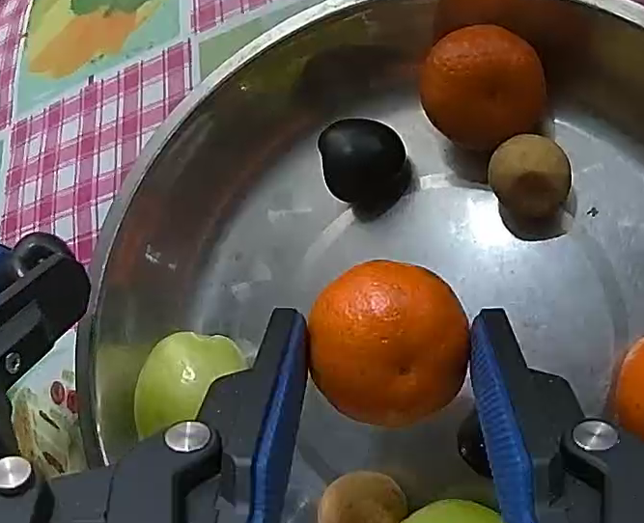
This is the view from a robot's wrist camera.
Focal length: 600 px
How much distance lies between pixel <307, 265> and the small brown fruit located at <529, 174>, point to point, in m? ~0.083 m
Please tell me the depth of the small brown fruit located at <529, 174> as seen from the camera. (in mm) ~161 mm
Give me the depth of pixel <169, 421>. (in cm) ~17.2 cm
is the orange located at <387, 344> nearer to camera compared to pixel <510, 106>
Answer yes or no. yes
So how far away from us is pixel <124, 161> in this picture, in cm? ~25.2 cm
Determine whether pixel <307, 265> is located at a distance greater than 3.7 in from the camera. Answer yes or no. yes
